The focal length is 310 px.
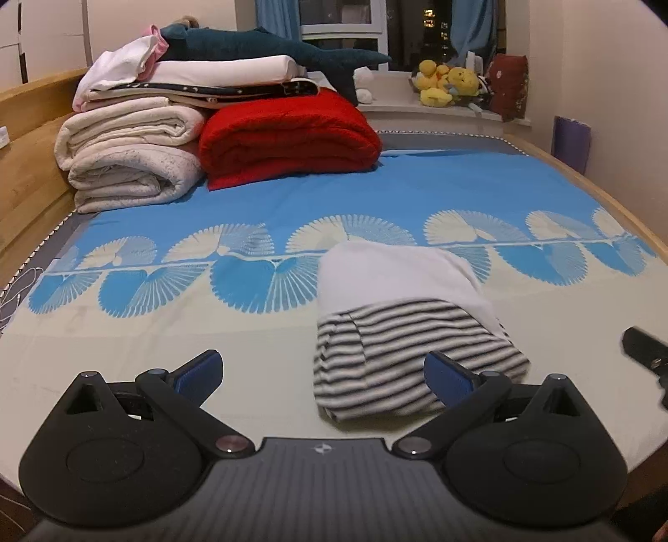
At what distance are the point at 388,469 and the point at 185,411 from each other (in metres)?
0.05

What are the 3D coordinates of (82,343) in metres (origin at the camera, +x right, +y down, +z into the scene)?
(-0.476, 0.130, 0.461)

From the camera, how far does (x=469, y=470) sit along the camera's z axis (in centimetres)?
4.8

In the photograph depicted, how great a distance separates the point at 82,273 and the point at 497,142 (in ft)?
5.86

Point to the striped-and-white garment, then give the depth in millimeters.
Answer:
[401,317], 379 millimeters

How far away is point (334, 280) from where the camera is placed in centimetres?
45.4

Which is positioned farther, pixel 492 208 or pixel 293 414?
pixel 492 208

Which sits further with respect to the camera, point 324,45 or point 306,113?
point 324,45

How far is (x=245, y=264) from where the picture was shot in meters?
0.62

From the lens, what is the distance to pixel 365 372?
13.09 inches

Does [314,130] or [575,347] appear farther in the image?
[314,130]

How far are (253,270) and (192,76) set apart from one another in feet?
2.50

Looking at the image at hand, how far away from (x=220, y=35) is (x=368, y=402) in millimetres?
1228

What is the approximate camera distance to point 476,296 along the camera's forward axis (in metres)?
0.41

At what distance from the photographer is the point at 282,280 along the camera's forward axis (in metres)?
0.58

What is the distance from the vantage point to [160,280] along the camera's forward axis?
0.60 metres

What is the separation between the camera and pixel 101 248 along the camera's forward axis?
0.72 m

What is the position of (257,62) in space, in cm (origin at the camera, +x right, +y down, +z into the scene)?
(-22.1, -70.2, 81.6)
